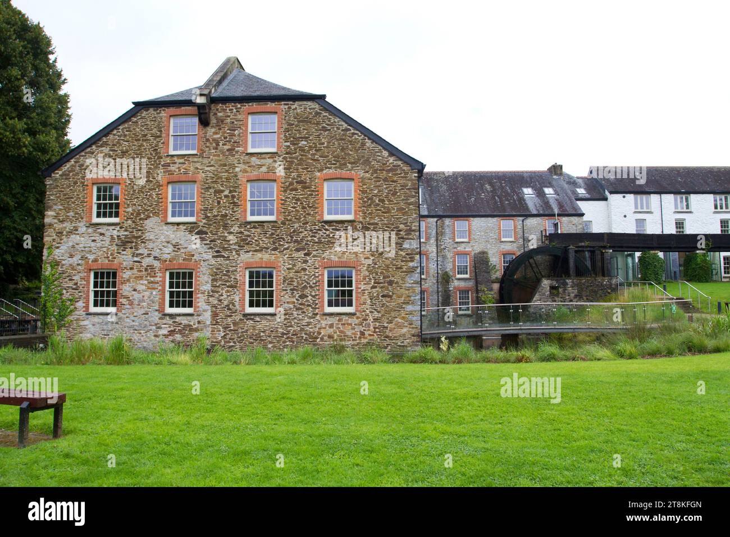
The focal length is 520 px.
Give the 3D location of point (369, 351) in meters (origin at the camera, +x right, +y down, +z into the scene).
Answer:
(0.16, 2.77, 17.09)

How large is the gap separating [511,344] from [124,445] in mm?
18334

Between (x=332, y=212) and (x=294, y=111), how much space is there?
4084mm

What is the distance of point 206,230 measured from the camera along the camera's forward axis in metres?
18.9

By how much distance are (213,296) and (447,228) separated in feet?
67.2

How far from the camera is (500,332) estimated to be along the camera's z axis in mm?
20672

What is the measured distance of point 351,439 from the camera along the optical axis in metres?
6.64

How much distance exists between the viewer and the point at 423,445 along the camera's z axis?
21.1 feet

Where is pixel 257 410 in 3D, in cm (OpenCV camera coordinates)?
(-171, 226, 820)

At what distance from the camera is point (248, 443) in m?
6.54

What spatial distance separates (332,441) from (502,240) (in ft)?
100

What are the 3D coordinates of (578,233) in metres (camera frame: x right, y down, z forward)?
(12.10, -1.99, 29.25)

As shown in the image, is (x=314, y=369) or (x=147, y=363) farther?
(x=147, y=363)

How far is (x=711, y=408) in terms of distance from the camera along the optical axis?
7984 mm

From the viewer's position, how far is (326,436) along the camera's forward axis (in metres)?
6.80

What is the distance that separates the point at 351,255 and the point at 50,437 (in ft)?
41.0

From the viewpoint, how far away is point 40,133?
84.8 feet

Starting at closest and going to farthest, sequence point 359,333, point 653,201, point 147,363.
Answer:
point 147,363, point 359,333, point 653,201

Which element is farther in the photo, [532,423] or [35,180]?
[35,180]

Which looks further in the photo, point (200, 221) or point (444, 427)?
point (200, 221)

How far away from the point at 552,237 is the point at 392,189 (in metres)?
14.3

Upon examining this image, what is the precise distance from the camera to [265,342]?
18.4 m
